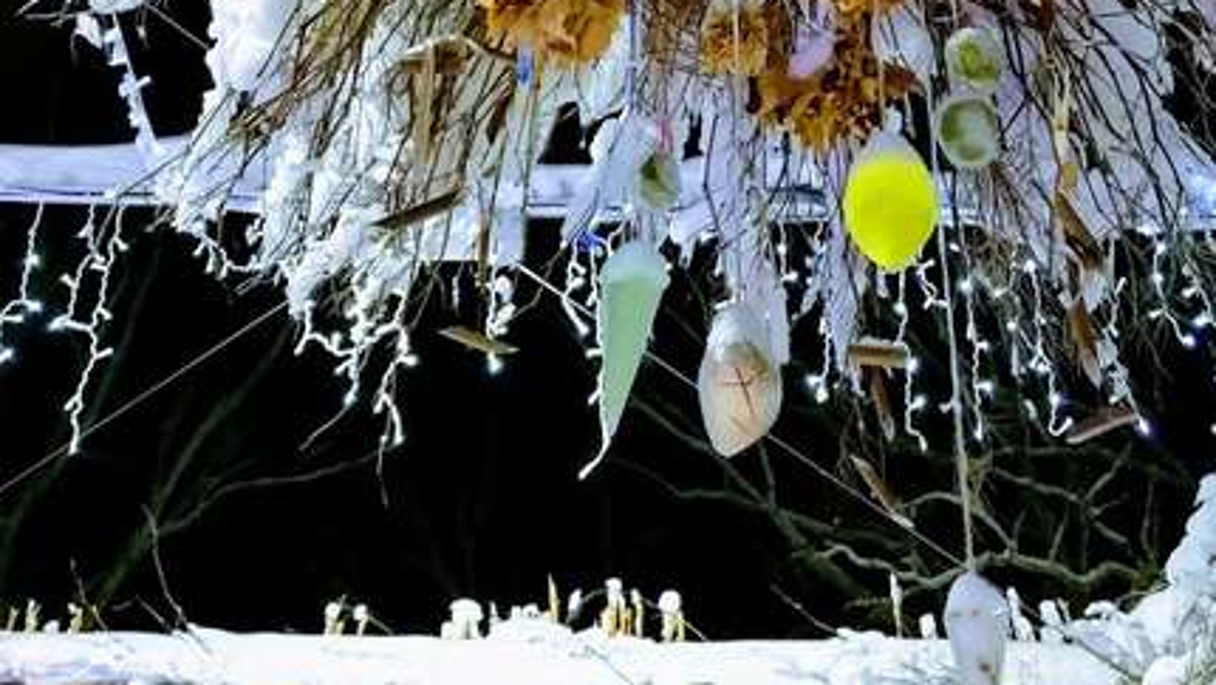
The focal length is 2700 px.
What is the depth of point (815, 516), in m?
4.084
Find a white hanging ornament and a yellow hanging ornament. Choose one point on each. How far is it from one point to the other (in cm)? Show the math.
White hanging ornament: pixel (979, 658), depth: about 190.3 cm
Yellow hanging ornament: pixel (889, 202), depth: about 186.7 cm
Difference across the image: about 33.0 cm
Depth difference = 190.3 - 186.7 = 3.6 cm
Distance = sqrt(difference across the image^2 + depth difference^2) = sqrt(33.0^2 + 3.6^2) = 33.2 cm
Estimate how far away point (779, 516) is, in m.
4.079
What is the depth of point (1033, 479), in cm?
424.9
